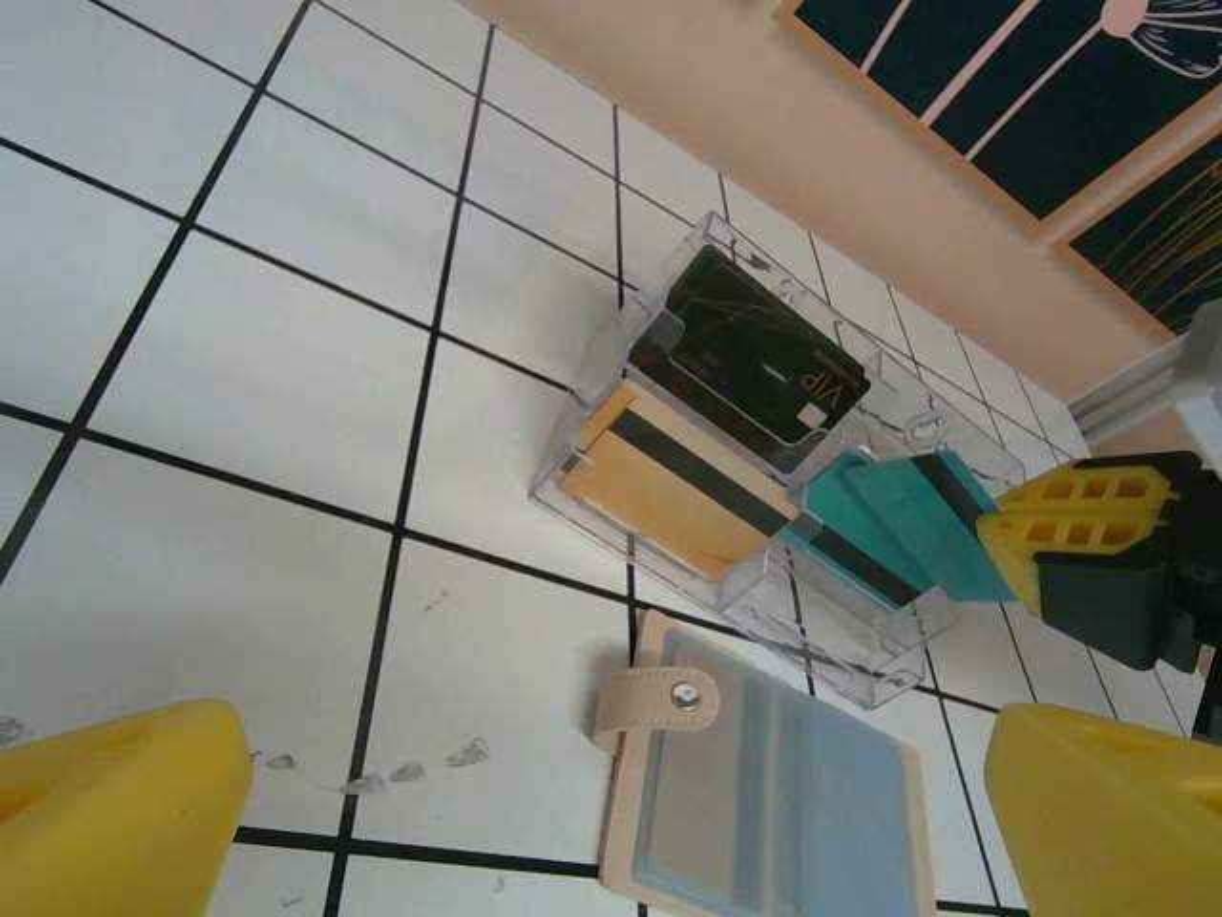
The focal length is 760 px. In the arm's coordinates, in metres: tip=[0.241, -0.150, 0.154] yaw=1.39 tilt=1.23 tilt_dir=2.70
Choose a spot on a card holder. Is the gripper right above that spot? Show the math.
Card holder: pixel (774, 814)
Going straight down, the gripper lands at: (273, 903)
Error right in the picture ≈ 0.171 m
Error up in the picture ≈ 0.043 m
Picture right, in the arm's axes = (cos(yaw), sin(yaw)) = (cos(1.39), sin(1.39)) = (0.180, 0.984)
Picture up, in the arm's axes = (-sin(yaw), cos(yaw)) = (-0.984, 0.180)
Move = error right · picture right + error up · picture up = 0.171 · (0.180, 0.984) + 0.043 · (-0.984, 0.180) = (-0.012, 0.176) m
Goal = tip + move = (0.241, -0.150) + (-0.012, 0.176) = (0.229, 0.026) m
Distance to move = √((-0.012)² + 0.176²) = 0.176 m
Lined up (within 0.02 m)? 0.176 ≥ 0.02, so no
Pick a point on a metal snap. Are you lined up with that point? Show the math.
Metal snap: pixel (686, 698)
Going straight down, the gripper lands at: (273, 903)
Error right in the picture ≈ 0.113 m
Error up in the picture ≈ 0.070 m
Picture right, in the arm's axes = (cos(yaw), sin(yaw)) = (cos(1.39), sin(1.39)) = (0.180, 0.984)
Picture up, in the arm's axes = (-sin(yaw), cos(yaw)) = (-0.984, 0.180)
Move = error right · picture right + error up · picture up = 0.113 · (0.180, 0.984) + 0.070 · (-0.984, 0.180) = (-0.049, 0.124) m
Goal = tip + move = (0.241, -0.150) + (-0.049, 0.124) = (0.192, -0.026) m
Distance to move = √((-0.049)² + 0.124²) = 0.133 m
Lined up (within 0.02 m)? 0.133 ≥ 0.02, so no
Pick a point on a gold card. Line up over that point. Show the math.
Gold card: pixel (678, 480)
Going straight down, the gripper lands at: (273, 903)
Error right in the picture ≈ 0.107 m
Error up in the picture ≈ 0.155 m
Picture right, in the arm's axes = (cos(yaw), sin(yaw)) = (cos(1.39), sin(1.39)) = (0.180, 0.984)
Picture up, in the arm's axes = (-sin(yaw), cos(yaw)) = (-0.984, 0.180)
Move = error right · picture right + error up · picture up = 0.107 · (0.180, 0.984) + 0.155 · (-0.984, 0.180) = (-0.133, 0.133) m
Goal = tip + move = (0.241, -0.150) + (-0.133, 0.133) = (0.108, -0.017) m
Distance to move = √((-0.133)² + 0.133²) = 0.188 m
Lined up to begin with (within 0.02 m)? 0.188 ≥ 0.02, so no
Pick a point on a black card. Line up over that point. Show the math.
Black card: pixel (749, 363)
Going straight down, the gripper lands at: (273, 903)
Error right in the picture ≈ 0.116 m
Error up in the picture ≈ 0.195 m
Picture right, in the arm's axes = (cos(yaw), sin(yaw)) = (cos(1.39), sin(1.39)) = (0.180, 0.984)
Picture up, in the arm's axes = (-sin(yaw), cos(yaw)) = (-0.984, 0.180)
Move = error right · picture right + error up · picture up = 0.116 · (0.180, 0.984) + 0.195 · (-0.984, 0.180) = (-0.171, 0.149) m
Goal = tip + move = (0.241, -0.150) + (-0.171, 0.149) = (0.070, -0.001) m
Distance to move = √((-0.171)² + 0.149²) = 0.227 m
Lined up to begin with (within 0.02 m)? 0.227 ≥ 0.02, so no
